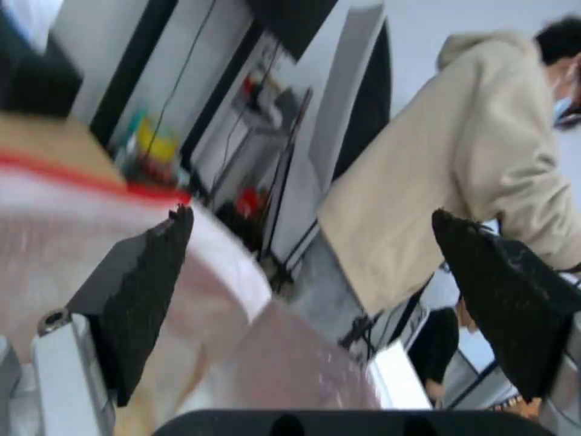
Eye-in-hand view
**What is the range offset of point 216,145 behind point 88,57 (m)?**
0.976

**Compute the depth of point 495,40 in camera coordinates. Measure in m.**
0.768

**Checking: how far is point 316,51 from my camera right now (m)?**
2.583

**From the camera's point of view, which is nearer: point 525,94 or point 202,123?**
point 525,94

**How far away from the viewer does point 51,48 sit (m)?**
0.577

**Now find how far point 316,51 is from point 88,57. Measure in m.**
2.113

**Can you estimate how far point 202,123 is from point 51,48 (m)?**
0.749

